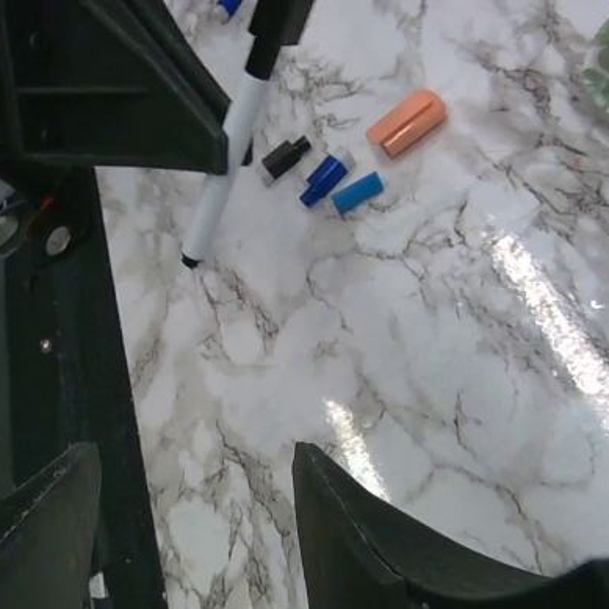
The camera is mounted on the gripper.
Query: From this photo, how wide is the orange cap located at <420, 113> in meters?
Result: 0.022 m
